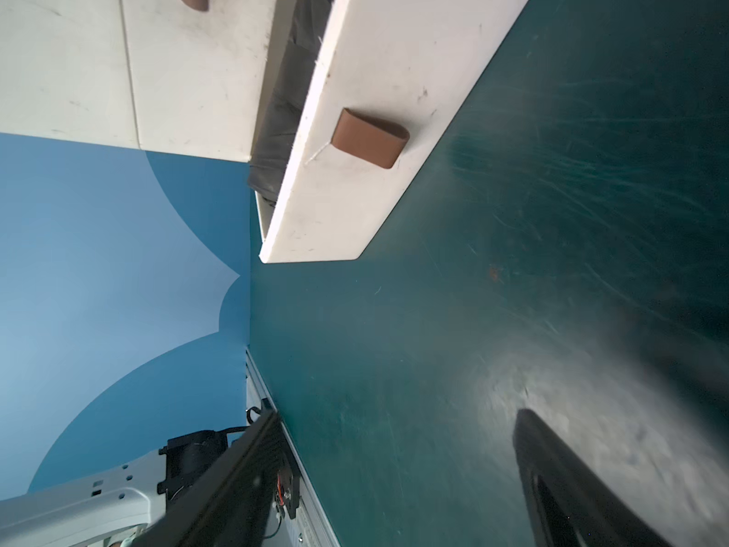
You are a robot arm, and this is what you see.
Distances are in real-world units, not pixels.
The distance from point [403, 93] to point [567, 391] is fourteen centimetres.
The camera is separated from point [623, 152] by ten centimetres.
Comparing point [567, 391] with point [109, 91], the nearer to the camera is point [567, 391].
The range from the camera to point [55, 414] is sixty-six centimetres.
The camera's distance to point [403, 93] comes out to fifteen centimetres.
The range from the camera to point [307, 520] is forty-one centimetres.
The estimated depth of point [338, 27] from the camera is twelve centimetres.
